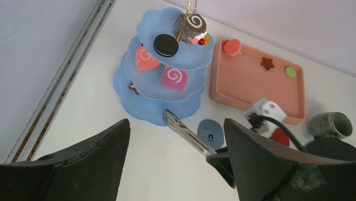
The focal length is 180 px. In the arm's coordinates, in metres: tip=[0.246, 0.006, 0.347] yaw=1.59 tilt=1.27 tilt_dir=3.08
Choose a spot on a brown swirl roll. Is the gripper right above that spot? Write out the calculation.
Brown swirl roll: at (190, 26)
Going straight down, the gripper lands at: (144, 155)
Offset right in the image ≈ 0.051 m
Offset up in the image ≈ 0.215 m
Image right, in the arm's axes = (cos(yaw), sin(yaw)) = (cos(1.59), sin(1.59)) = (-0.019, 1.000)
Image up, in the arm's axes = (-sin(yaw), cos(yaw)) = (-1.000, -0.019)
Move = offset right · image right + offset up · image up = 0.051 · (-0.019, 1.000) + 0.215 · (-1.000, -0.019) = (-0.216, 0.047) m
New position = tip + move = (0.246, 0.006) + (-0.216, 0.047) = (0.030, 0.053) m
Distance to move = √((-0.216)² + 0.047²) = 0.221 m
Lined up (within 0.02 m)? 0.221 ≥ 0.02, so no
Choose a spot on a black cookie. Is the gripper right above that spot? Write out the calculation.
Black cookie: at (166, 45)
Going straight down, the gripper lands at: (144, 155)
Offset right in the image ≈ 0.011 m
Offset up in the image ≈ 0.176 m
Image right, in the arm's axes = (cos(yaw), sin(yaw)) = (cos(1.59), sin(1.59)) = (-0.019, 1.000)
Image up, in the arm's axes = (-sin(yaw), cos(yaw)) = (-1.000, -0.019)
Move = offset right · image right + offset up · image up = 0.011 · (-0.019, 1.000) + 0.176 · (-1.000, -0.019) = (-0.176, 0.008) m
New position = tip + move = (0.246, 0.006) + (-0.176, 0.008) = (0.070, 0.014) m
Distance to move = √((-0.176)² + 0.008²) = 0.176 m
Lined up (within 0.02 m)? 0.176 ≥ 0.02, so no
